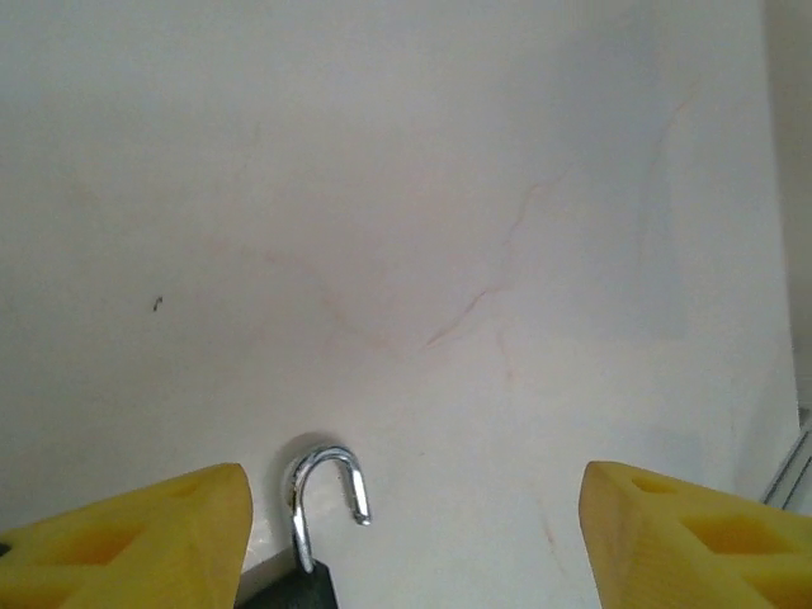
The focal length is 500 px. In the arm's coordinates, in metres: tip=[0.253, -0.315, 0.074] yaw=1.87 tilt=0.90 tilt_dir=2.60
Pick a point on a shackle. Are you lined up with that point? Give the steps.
Shackle: pixel (302, 527)
Going straight down, the gripper lands at: (279, 451)
Offset right in the image ≈ 0.006 m
Offset up in the image ≈ -0.020 m
Image right, in the arm's axes = (cos(yaw), sin(yaw)) = (cos(1.87), sin(1.87)) = (-0.295, 0.956)
Image up, in the arm's axes = (-sin(yaw), cos(yaw)) = (-0.956, -0.295)
Move = offset right × image right + offset up × image up = 0.006 × (-0.295, 0.956) + (-0.020) × (-0.956, -0.295) = (0.017, 0.012) m
Goal = tip + move = (0.253, -0.315) + (0.017, 0.012) = (0.270, -0.303) m
Length of the move = √(0.017² + 0.012²) = 0.021 m
Lined up (within 0.02 m)? 0.021 ≥ 0.02, so no
